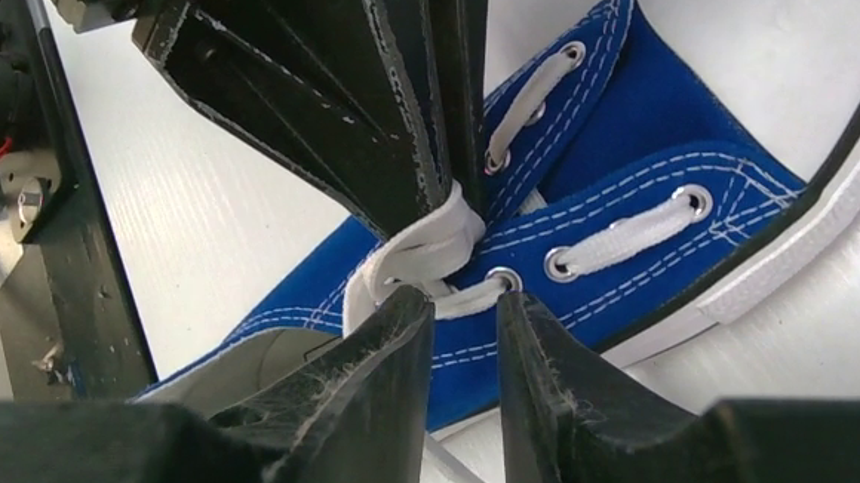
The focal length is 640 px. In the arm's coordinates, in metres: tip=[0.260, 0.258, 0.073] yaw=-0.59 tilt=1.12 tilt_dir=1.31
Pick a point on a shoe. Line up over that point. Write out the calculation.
Shoe: pixel (697, 132)
Spot straight below the gripper: (489, 306)
Offset right in the picture ~ 0.048 m
Offset up in the picture ~ 0.041 m
Picture right, in the arm's axes = (cos(yaw), sin(yaw)) = (cos(-0.59), sin(-0.59)) = (0.831, -0.556)
Picture up, in the arm's axes = (-sin(yaw), cos(yaw)) = (0.556, 0.831)
Move = offset right * picture right + offset up * picture up = 0.048 * (0.831, -0.556) + 0.041 * (0.556, 0.831) = (0.063, 0.007) m
Goal = tip + move = (0.260, 0.258) + (0.063, 0.007) = (0.323, 0.265) m
Length of the move = sqrt(0.063**2 + 0.007**2) = 0.063 m
Already lined up (within 0.02 m)? 0.063 >= 0.02, so no
